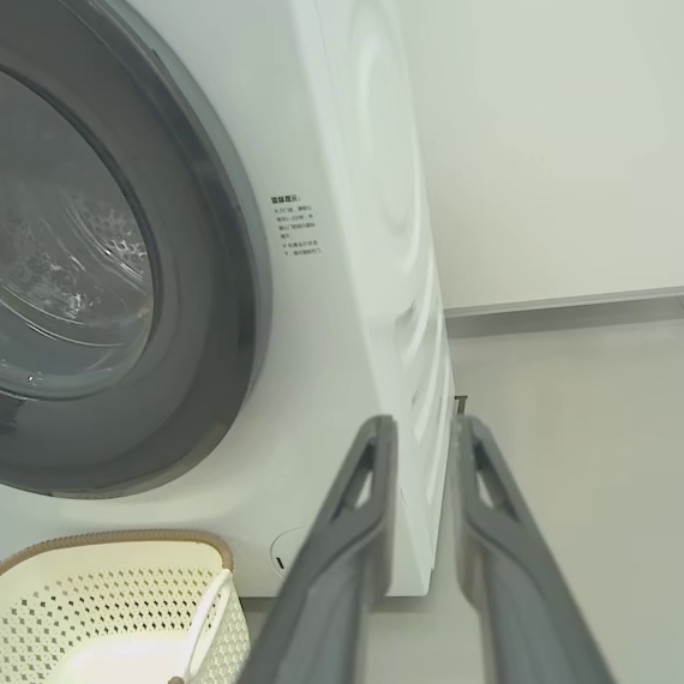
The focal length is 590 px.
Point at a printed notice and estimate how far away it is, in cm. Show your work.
Pixel: (291, 210)
Opposite edges: (290, 194), (301, 255)
Apparent size = √((301 − 290)² + (255 − 194)²) = 62 px
True size ≈ 4.4 cm
Distance from the camera = focal length × true size / apparent size = 590 × 4.4 / 62 = 41.9 cm
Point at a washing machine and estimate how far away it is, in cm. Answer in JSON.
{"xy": [61, 166], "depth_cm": 47.3}
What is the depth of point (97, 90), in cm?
38.4
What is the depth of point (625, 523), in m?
0.74
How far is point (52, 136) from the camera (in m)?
0.45
